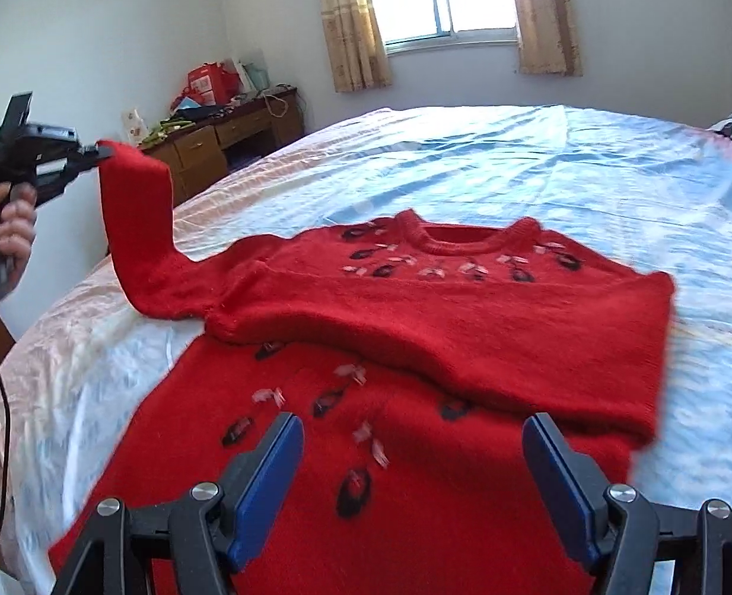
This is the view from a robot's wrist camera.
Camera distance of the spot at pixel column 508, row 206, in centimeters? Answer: 41.2 centimeters
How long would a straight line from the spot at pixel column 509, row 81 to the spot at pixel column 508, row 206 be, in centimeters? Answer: 182.5 centimeters
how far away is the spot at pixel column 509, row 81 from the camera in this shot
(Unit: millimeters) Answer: 1703 millimeters
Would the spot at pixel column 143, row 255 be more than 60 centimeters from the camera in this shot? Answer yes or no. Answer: no
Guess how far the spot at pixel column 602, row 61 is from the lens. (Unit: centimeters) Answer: 132.5 centimeters
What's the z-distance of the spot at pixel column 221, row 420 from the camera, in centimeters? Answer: 23.5 centimeters
